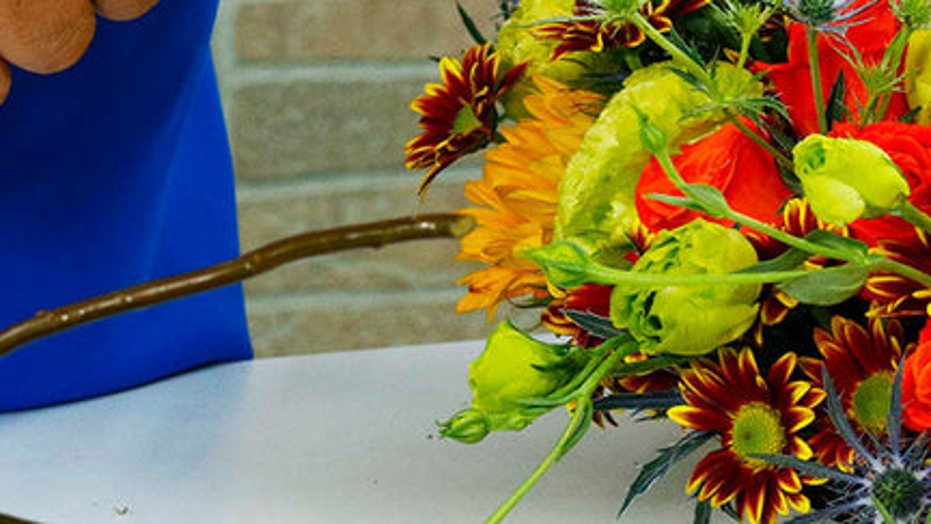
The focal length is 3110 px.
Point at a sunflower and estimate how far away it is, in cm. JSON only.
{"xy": [522, 195], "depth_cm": 70.7}
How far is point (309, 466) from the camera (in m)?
0.750
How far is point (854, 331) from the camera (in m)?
0.639
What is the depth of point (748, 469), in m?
0.643
